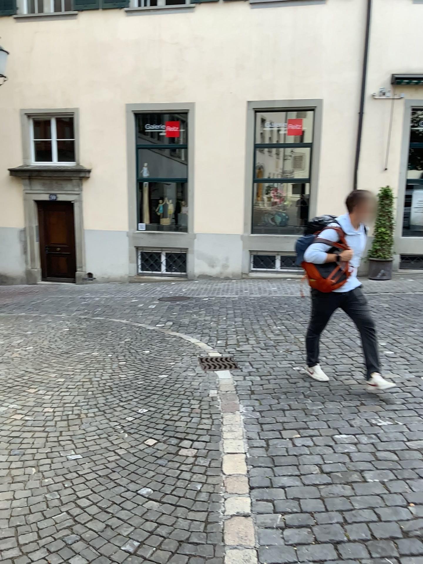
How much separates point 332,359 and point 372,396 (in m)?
0.98

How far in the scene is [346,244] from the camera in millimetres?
3961

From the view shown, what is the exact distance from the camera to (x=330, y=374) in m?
4.38

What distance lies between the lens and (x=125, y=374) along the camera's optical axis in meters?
4.52

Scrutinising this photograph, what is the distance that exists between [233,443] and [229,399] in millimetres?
816

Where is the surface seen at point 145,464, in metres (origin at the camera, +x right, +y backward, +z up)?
(-0.40, -2.81, -1.11)

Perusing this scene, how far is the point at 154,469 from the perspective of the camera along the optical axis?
2762 mm

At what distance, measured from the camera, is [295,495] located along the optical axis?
8.09 feet

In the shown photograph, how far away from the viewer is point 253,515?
2.31 meters

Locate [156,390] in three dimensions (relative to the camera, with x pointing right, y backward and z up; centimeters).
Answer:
(-49, -412, -96)

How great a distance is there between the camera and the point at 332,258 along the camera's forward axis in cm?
392

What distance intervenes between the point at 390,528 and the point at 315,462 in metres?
0.68

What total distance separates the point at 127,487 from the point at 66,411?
4.01ft

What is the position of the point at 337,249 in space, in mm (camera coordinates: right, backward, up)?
(1043, -3920, 263)

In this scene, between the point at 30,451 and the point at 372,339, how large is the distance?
282 cm

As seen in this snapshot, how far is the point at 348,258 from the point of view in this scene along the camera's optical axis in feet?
13.2

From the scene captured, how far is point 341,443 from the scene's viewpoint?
3.06 metres

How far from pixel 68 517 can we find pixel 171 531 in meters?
0.52
